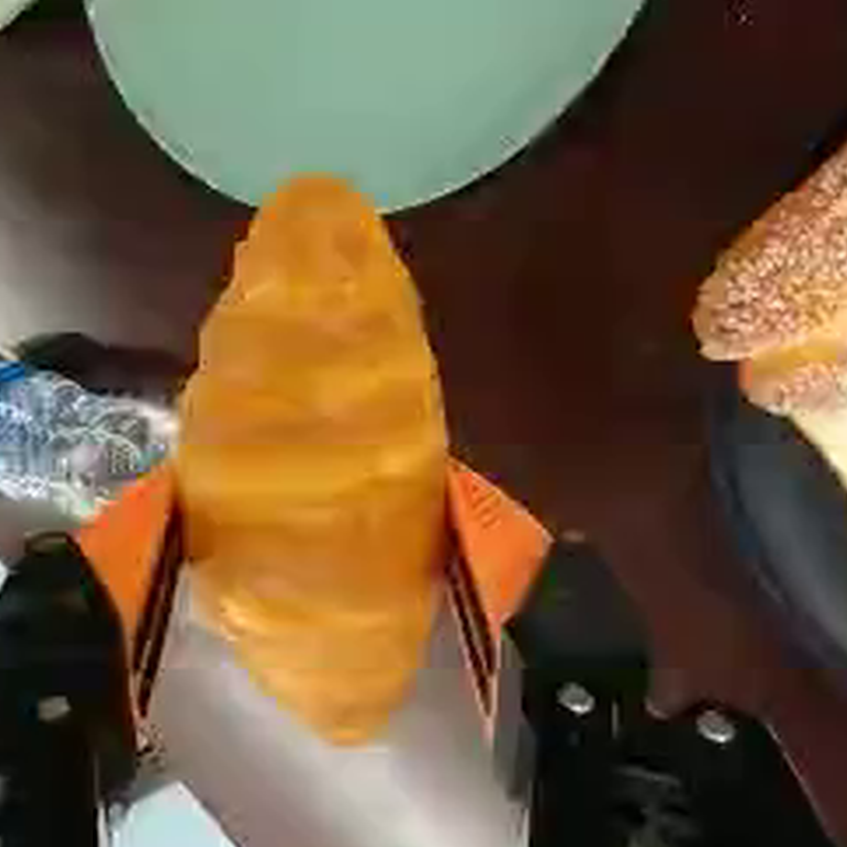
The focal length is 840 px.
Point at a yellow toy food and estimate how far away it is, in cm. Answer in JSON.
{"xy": [313, 456], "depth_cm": 16.2}
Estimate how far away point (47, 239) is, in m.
0.431
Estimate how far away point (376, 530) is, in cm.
16.3
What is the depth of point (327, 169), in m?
0.342
